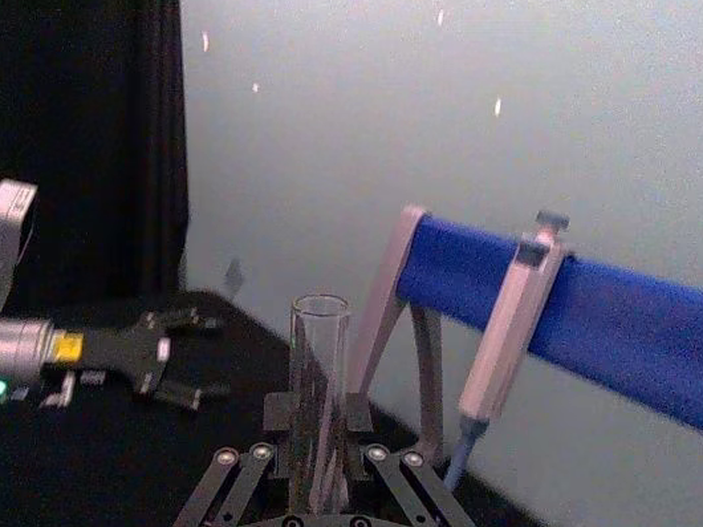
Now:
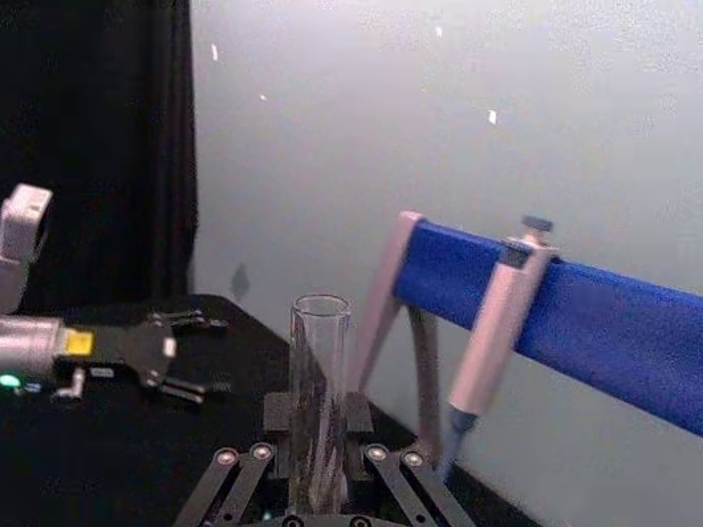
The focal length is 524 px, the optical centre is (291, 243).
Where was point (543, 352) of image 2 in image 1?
[558, 353]
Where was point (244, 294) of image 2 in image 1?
[238, 290]
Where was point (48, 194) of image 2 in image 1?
[32, 191]
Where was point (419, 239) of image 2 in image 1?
[424, 235]
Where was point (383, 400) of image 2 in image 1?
[385, 400]
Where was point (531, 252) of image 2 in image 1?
[546, 251]
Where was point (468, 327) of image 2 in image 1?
[478, 327]
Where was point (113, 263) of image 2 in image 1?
[102, 261]
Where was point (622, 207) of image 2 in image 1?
[635, 201]
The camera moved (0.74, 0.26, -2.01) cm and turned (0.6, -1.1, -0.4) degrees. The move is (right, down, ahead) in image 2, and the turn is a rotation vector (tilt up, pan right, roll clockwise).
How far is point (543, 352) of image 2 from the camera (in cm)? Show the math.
In image 1: (558, 353)
Lens distortion: small
With the camera's turn undone = (558, 353) rotated by (-0.6, 1.1, 0.4) degrees = (571, 362)
Shift in x = 571 - 543 = 28 px
Pixels from centre = 571 - 291 = 280 px
Depth = (focal length × move right - pixels from centre × move ahead) / shift = (524 × 0.74 - 280 × (-2.01)) / 28 = (387.76 - (-562.8)) / 28 = 950.56 / 28 = 33.9 cm
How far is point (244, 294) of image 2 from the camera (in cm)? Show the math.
In image 1: (238, 290)
Lens distortion: small
With the camera's turn undone = (238, 290) rotated by (-0.6, 1.1, 0.4) degrees = (248, 295)
Shift in x = 248 - 244 = 4 px, too small to triangulate
Depth ≈ 93.5 cm
